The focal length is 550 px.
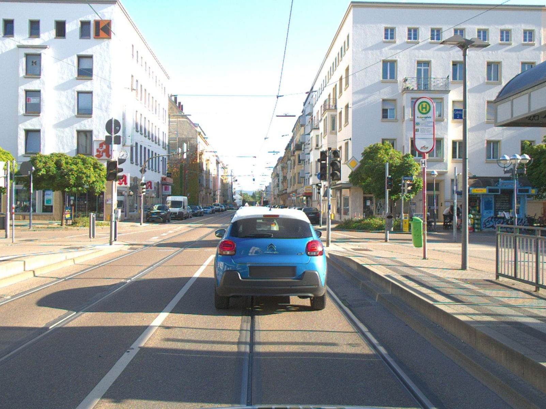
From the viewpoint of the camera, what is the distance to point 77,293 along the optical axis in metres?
9.57

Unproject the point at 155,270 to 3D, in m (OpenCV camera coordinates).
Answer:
(-2.76, 1.48, 12.96)

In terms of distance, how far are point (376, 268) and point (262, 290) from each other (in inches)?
144

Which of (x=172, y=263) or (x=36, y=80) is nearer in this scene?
(x=172, y=263)

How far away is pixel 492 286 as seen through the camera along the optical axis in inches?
339

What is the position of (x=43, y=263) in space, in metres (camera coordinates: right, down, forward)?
(-5.24, 1.28, 12.58)

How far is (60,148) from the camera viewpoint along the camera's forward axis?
4611 centimetres

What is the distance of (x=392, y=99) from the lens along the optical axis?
154ft

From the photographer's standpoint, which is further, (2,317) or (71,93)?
(71,93)

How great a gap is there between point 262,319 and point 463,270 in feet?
16.7

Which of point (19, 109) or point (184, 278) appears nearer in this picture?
point (184, 278)

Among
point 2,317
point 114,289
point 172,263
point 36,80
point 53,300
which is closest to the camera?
point 2,317

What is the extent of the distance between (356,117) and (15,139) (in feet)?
94.2

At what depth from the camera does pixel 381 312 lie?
7968 millimetres

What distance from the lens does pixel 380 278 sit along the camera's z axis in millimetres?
9973

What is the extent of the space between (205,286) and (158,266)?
381cm

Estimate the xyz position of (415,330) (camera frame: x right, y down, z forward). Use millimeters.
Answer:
(1776, 1503, 6878)

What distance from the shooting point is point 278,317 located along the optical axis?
24.9ft

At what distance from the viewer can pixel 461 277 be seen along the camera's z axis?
9.64 m

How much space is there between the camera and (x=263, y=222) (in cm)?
796

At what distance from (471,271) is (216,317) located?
18.9ft

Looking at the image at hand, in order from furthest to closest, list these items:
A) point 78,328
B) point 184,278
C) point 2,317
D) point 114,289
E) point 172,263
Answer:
1. point 172,263
2. point 184,278
3. point 114,289
4. point 2,317
5. point 78,328

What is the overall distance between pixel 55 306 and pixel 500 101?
22.5 feet
